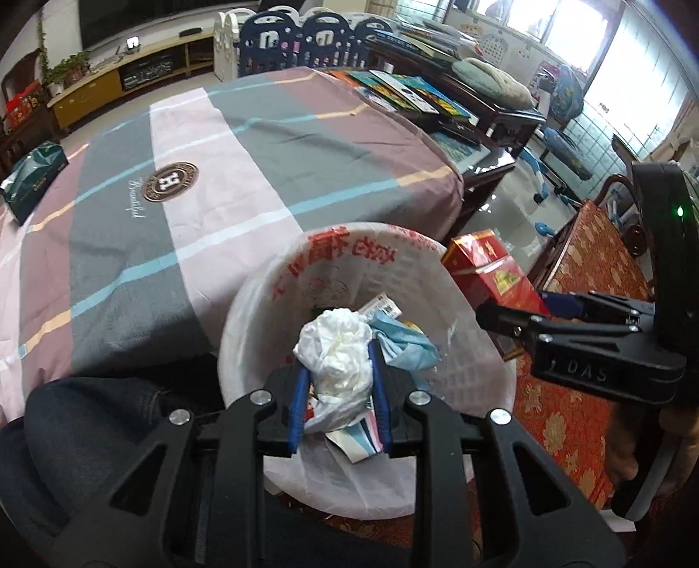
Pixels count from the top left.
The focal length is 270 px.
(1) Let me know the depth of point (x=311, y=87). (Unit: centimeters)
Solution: approx. 47.8 centimeters
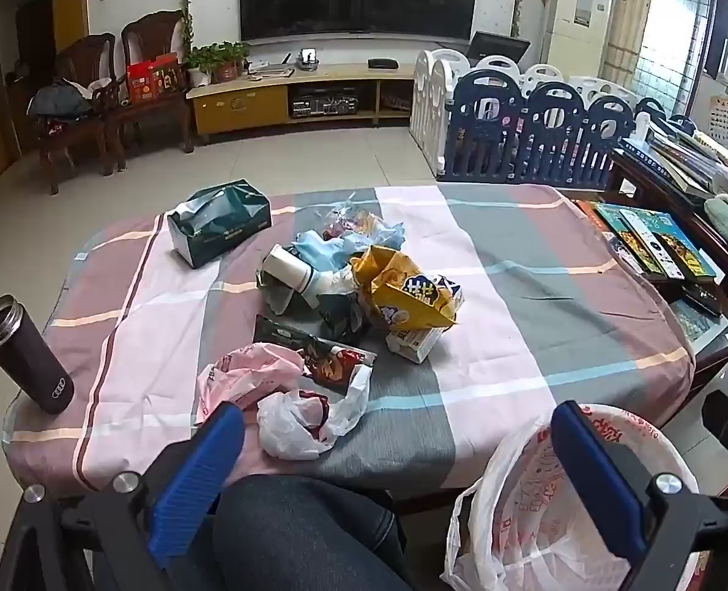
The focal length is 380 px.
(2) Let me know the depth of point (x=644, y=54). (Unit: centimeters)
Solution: approx. 190.3 centimeters
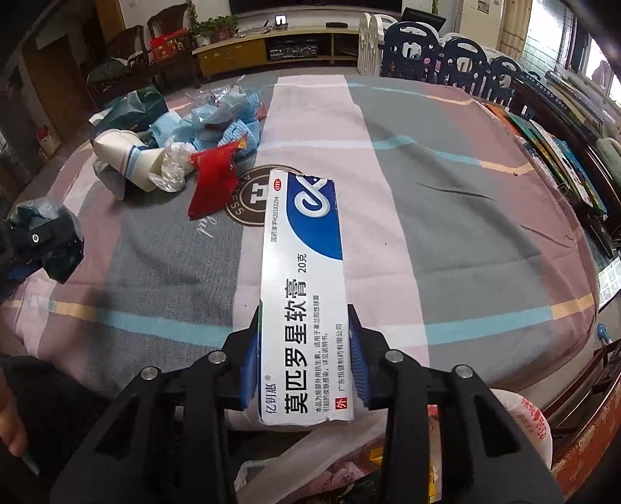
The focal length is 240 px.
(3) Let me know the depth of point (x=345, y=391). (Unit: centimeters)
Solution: approx. 9.1 centimeters
